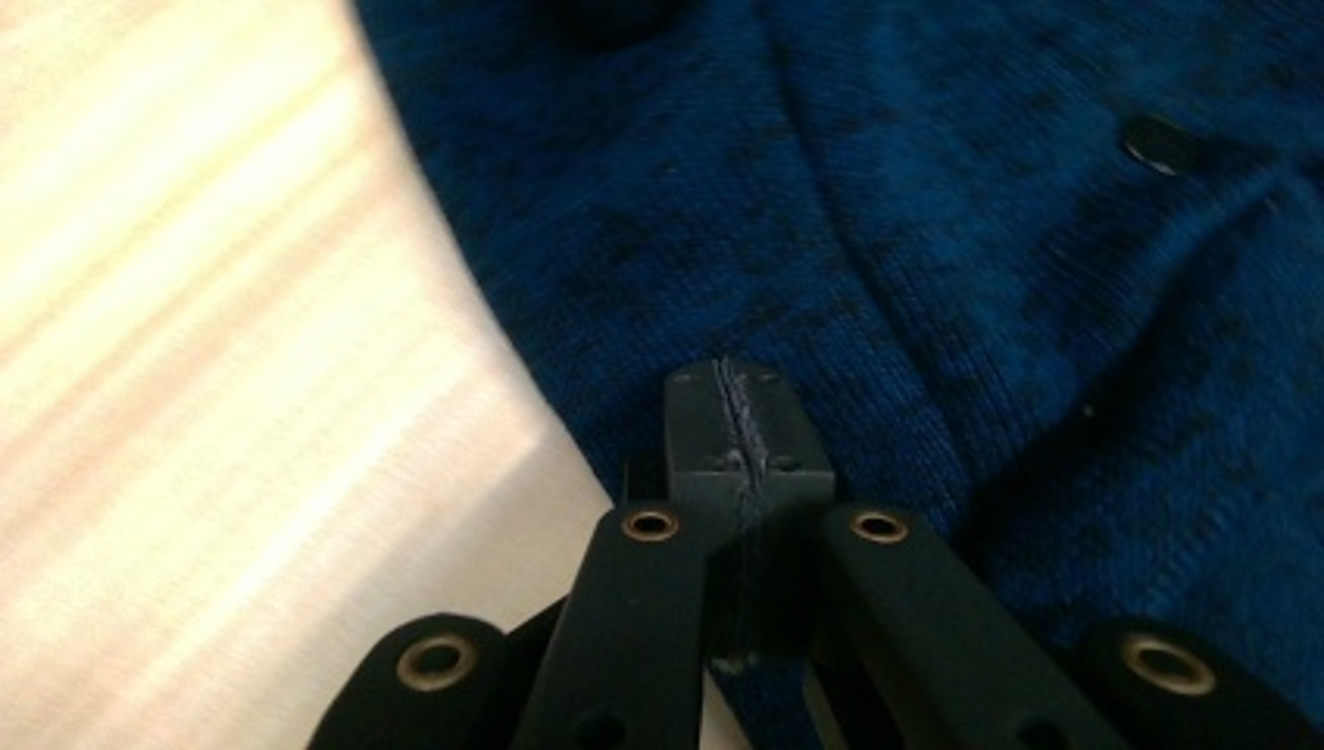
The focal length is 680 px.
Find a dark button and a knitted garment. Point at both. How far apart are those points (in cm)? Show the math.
Dark button: at (1160, 145), depth ≈ 11.9 cm
Knitted garment: at (819, 189), depth ≈ 11.0 cm
Difference across the image ≈ 6.4 cm
Depth difference = 11.9 − 11.0 = 0.9 cm
Total distance = √(difference across the image² + depth difference²) = √(6.4² + 0.9²) = 6.5 cm
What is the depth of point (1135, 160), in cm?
11.7
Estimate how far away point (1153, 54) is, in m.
0.129
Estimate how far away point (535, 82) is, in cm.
13.0
